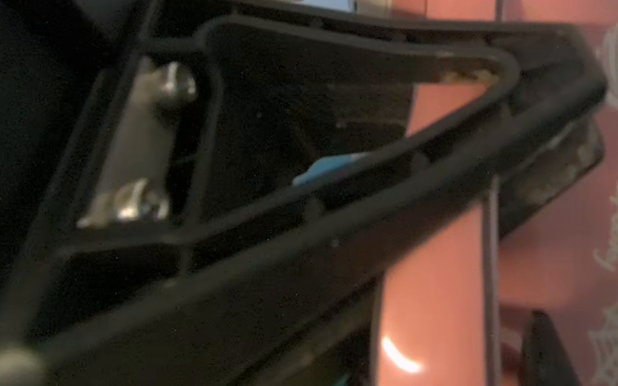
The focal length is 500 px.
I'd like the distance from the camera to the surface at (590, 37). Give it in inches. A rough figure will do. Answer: 3 inches
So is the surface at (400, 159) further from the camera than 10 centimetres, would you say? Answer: no
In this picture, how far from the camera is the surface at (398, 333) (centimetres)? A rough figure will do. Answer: 7 centimetres
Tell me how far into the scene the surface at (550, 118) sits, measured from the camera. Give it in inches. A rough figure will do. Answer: 3 inches
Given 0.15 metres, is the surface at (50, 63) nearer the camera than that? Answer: yes
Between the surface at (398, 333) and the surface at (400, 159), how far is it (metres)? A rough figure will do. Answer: 0.02 metres
